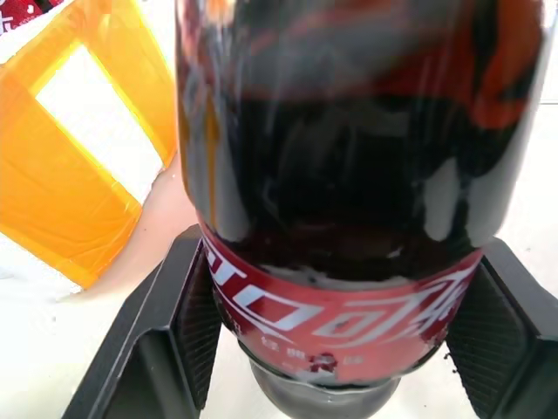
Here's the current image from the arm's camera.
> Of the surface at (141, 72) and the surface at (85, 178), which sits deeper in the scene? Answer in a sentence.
Between the surface at (141, 72) and the surface at (85, 178), the object deeper in the scene is the surface at (141, 72).
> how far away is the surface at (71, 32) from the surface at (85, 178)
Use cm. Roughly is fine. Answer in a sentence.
The Euclidean distance from the surface at (85, 178) to the surface at (71, 32) measures 6cm.
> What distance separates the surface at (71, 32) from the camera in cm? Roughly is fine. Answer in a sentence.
The picture puts the surface at (71, 32) at a depth of 15cm.
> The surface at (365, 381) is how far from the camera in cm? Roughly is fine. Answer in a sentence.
From where the picture was taken, the surface at (365, 381) is about 6cm away.
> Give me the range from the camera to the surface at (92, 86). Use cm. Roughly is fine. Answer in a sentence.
Along the camera's viewing axis, the surface at (92, 86) is 16cm out.
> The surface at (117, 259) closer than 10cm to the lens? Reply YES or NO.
NO
